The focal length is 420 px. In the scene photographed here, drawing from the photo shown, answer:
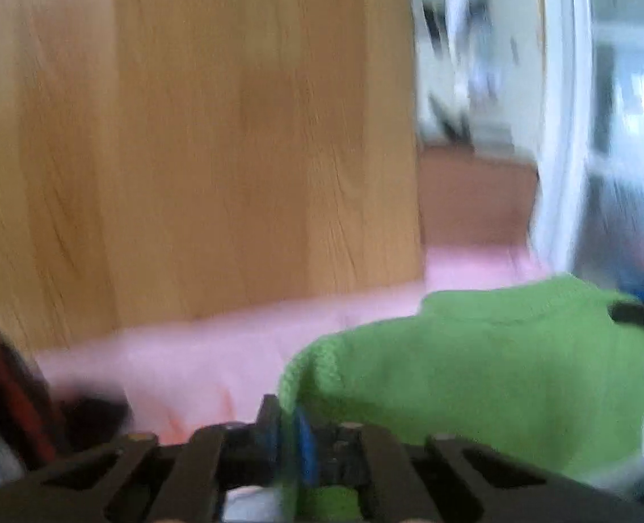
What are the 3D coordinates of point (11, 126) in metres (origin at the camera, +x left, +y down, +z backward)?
(0.350, -0.167, -0.373)

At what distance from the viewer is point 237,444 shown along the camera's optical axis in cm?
9.1

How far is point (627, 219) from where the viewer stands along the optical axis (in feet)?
2.144

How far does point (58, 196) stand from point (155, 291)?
6.88 inches

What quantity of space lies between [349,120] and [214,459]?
54.6 cm

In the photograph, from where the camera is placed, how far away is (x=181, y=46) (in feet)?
1.438

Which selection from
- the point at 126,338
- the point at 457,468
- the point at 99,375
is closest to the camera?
the point at 457,468

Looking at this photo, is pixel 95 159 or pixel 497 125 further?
pixel 497 125

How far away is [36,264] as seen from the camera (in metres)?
0.433

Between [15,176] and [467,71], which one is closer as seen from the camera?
[15,176]

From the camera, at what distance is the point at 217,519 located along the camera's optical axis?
0.194ft

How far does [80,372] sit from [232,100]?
0.364 meters

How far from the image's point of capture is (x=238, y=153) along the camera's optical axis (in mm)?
510

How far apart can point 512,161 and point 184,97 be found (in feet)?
1.882

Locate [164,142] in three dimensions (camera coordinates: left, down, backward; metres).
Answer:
(0.183, -0.144, -0.465)

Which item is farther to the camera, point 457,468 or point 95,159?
point 95,159

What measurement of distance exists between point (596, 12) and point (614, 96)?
0.184 m

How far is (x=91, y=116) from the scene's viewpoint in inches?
16.39

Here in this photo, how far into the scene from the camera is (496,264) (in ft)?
2.361

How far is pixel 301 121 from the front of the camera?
1.752 feet

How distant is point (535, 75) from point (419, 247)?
1.453 feet

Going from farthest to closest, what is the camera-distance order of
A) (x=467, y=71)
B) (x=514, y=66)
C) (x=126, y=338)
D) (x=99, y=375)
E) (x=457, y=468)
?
(x=514, y=66), (x=467, y=71), (x=126, y=338), (x=99, y=375), (x=457, y=468)

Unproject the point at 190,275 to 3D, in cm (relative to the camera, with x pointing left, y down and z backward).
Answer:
(16.8, 1.6, -52.5)
